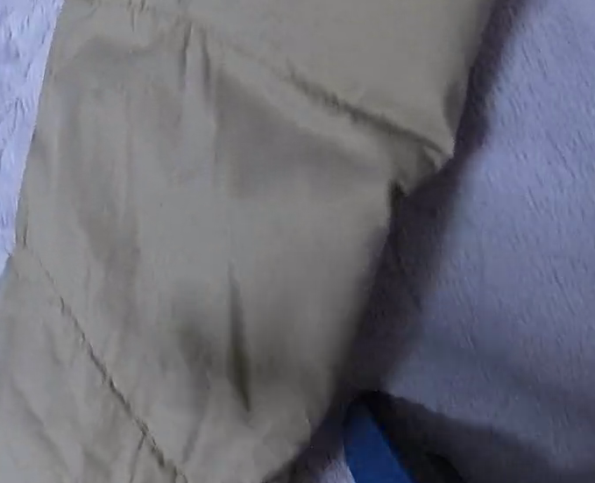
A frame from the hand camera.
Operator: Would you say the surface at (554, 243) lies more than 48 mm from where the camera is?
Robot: yes
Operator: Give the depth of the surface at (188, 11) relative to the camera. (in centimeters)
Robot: ~11.6 cm
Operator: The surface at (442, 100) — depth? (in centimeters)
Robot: ~8.3 cm
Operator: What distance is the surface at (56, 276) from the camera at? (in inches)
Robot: ~6.3 in
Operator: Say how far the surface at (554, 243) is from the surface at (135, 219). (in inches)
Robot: ~3.8 in
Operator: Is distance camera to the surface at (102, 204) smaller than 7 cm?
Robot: no
